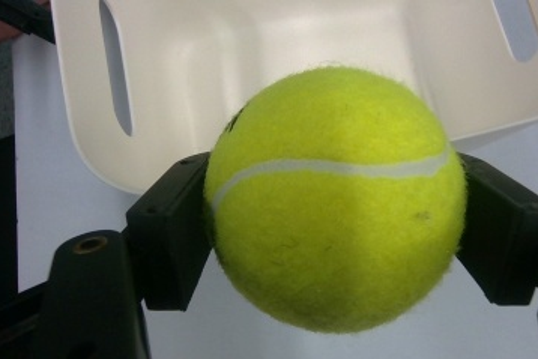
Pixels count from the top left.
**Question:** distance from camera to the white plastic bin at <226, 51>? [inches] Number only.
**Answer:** 11.8

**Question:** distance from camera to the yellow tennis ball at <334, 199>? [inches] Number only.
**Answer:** 2.5

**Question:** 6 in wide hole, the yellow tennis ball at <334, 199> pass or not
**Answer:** Yes.

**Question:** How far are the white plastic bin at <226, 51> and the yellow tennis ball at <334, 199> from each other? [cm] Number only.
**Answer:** 27.7

